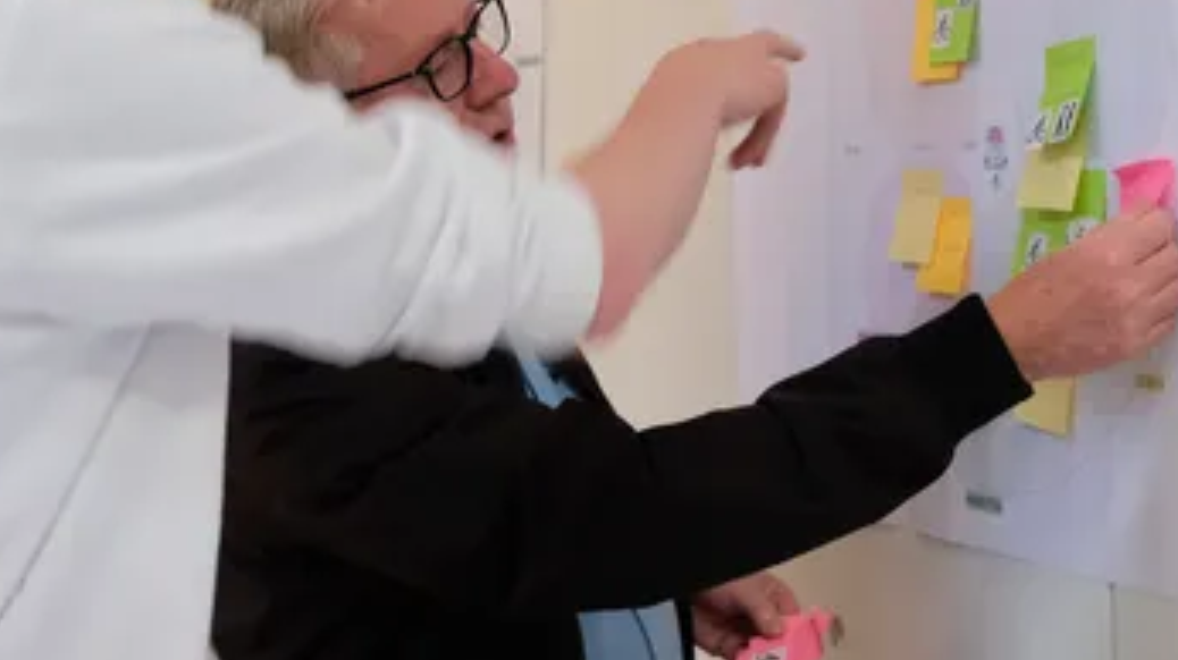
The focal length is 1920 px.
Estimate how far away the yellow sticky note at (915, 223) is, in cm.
139.5
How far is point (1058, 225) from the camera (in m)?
1.249
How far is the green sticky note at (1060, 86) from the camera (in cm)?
124.2
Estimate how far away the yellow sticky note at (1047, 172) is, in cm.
125.5
